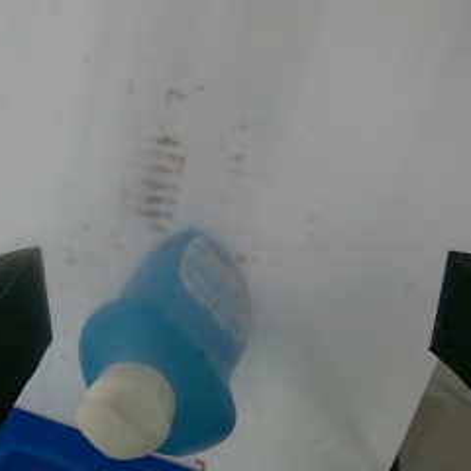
| white cap (x, y) | column 124, row 418 |
| bottle position in the image | column 173, row 340 |
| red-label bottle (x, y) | not found |
